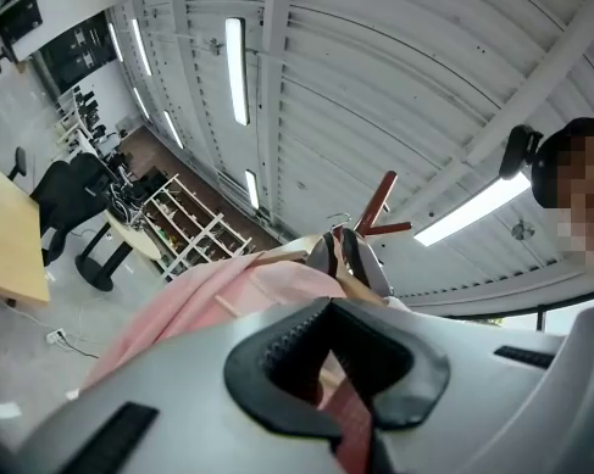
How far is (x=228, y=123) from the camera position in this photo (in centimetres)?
275.4

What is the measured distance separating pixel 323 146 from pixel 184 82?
2.878 metres

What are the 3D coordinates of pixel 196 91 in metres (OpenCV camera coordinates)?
(-1.839, -2.391, 2.498)

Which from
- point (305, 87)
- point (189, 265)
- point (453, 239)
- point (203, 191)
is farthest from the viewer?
point (203, 191)

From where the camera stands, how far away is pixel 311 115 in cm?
173.7

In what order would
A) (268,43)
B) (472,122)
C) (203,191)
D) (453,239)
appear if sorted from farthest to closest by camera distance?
1. (203,191)
2. (453,239)
3. (268,43)
4. (472,122)

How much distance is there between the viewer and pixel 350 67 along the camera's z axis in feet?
3.555

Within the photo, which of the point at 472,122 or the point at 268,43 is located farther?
the point at 268,43

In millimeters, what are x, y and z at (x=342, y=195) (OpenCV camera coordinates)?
(629, -583, 2501)

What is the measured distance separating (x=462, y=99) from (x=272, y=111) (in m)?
1.907

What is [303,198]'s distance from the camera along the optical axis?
3.182m

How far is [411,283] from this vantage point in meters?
3.247

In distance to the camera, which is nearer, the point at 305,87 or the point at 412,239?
the point at 305,87

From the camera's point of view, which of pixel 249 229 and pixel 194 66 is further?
pixel 249 229

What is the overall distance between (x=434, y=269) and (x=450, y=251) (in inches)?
25.84

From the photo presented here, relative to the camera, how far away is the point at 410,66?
0.805 metres

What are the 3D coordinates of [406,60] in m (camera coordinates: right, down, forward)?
(0.717, -1.224, 0.787)

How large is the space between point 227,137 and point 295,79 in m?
2.079

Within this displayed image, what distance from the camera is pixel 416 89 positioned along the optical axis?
91.1cm

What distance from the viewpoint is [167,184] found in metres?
4.177

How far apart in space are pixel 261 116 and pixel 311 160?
2.798 ft

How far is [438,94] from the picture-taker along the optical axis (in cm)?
83.2

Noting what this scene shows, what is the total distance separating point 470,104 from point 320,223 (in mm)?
2951
